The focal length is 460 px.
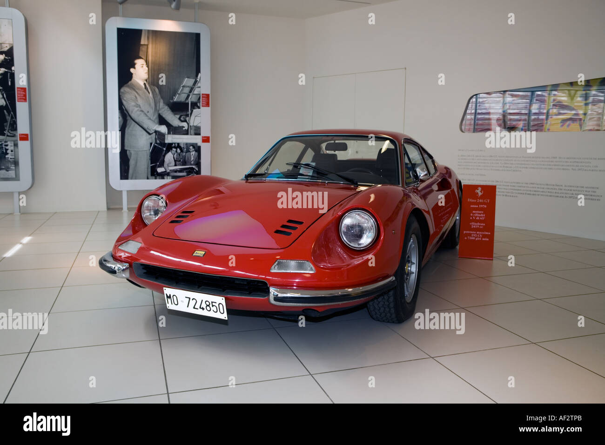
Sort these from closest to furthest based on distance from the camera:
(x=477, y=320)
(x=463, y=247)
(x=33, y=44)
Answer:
(x=477, y=320) < (x=463, y=247) < (x=33, y=44)

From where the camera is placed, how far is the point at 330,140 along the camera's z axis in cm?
327

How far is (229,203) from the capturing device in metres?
2.55

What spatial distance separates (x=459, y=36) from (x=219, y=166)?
441cm

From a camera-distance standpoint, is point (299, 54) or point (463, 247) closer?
point (463, 247)

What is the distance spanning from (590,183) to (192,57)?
572cm

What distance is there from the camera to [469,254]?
4.44 m

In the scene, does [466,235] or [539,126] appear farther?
[539,126]

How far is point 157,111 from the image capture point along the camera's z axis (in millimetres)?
6965

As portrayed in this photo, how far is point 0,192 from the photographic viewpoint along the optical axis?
6.57 metres

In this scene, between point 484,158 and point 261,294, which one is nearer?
point 261,294

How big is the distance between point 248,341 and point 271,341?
0.12 metres

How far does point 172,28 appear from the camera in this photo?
687 cm

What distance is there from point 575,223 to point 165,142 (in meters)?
5.76

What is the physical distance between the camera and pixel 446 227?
3723 mm

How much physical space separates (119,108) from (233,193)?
16.0 feet

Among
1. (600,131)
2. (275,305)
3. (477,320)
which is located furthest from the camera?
(600,131)

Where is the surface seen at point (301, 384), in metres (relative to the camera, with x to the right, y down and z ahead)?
(0.00, 0.69, 1.97)

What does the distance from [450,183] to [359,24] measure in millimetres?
4570

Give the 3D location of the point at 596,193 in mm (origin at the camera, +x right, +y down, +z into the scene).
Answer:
(3506, -341, 5512)

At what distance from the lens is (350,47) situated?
25.3ft

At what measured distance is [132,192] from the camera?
7.61 meters

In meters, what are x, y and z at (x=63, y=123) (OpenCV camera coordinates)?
(-3.49, -1.45, 6.73)
